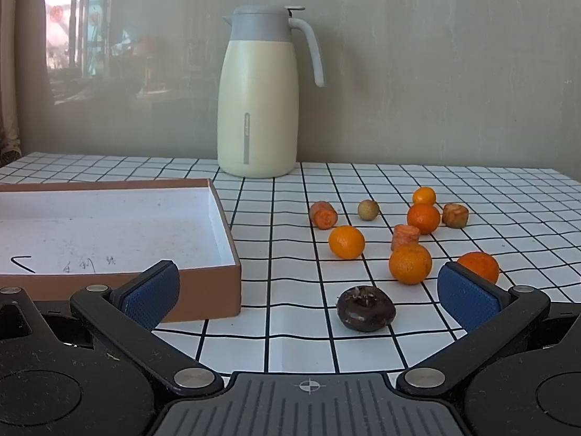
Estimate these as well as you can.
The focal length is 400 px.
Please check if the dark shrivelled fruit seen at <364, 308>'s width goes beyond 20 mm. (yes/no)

Yes.

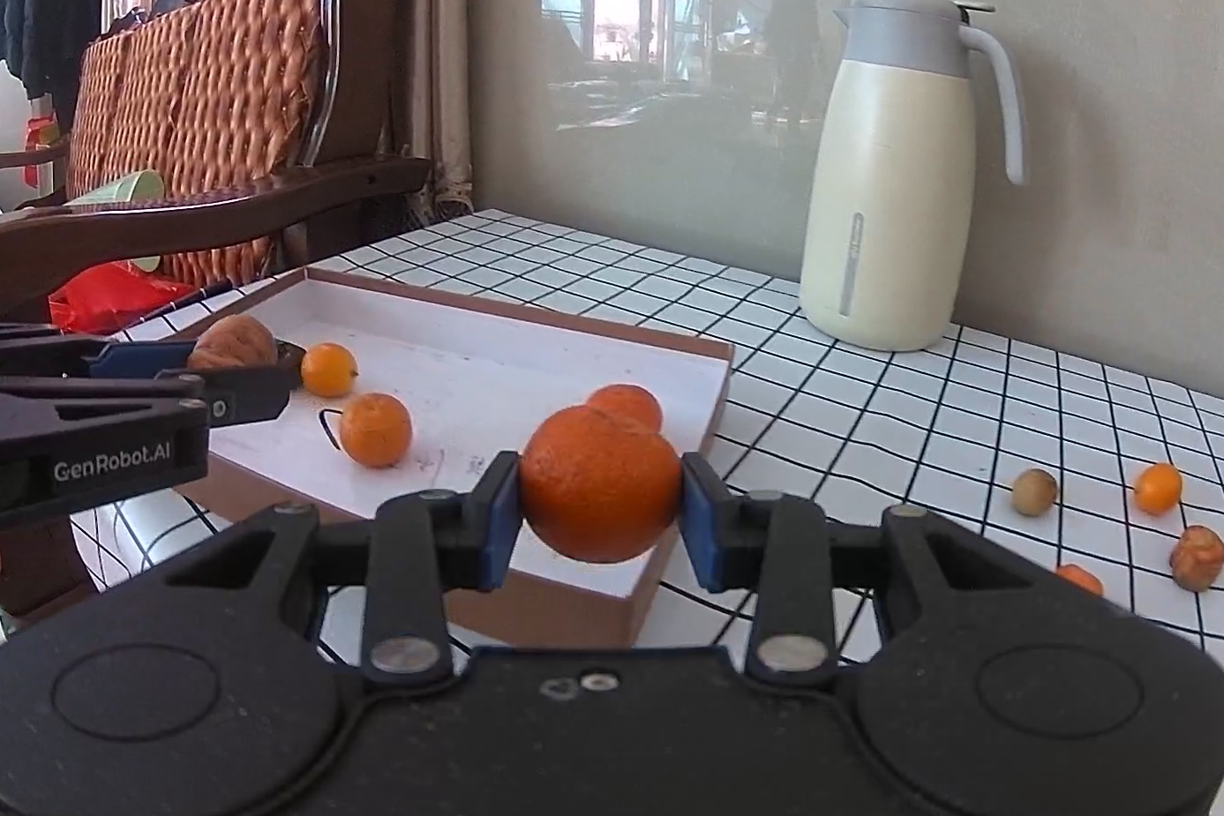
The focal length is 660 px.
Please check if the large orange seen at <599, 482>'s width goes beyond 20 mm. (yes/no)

Yes.

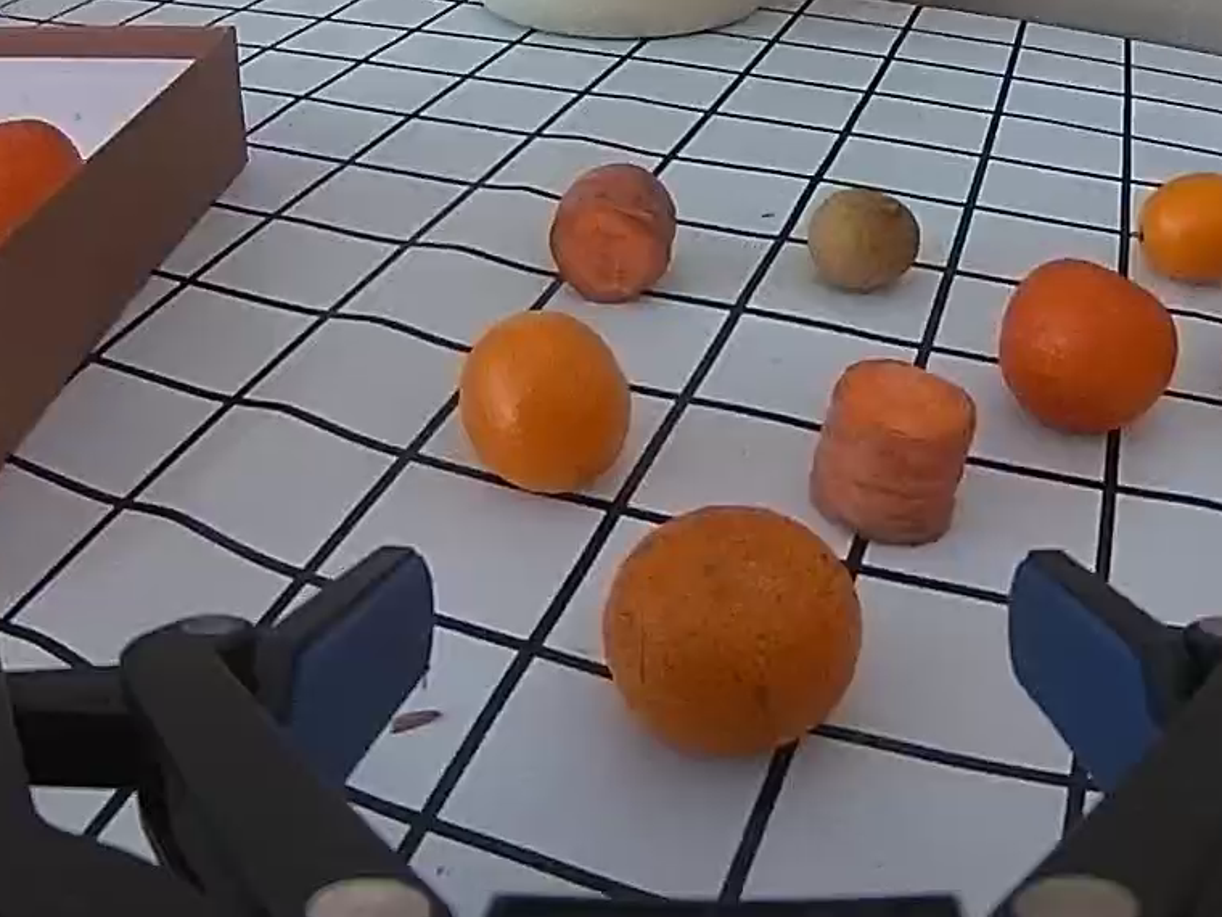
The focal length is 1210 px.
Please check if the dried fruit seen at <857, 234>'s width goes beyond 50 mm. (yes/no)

No.

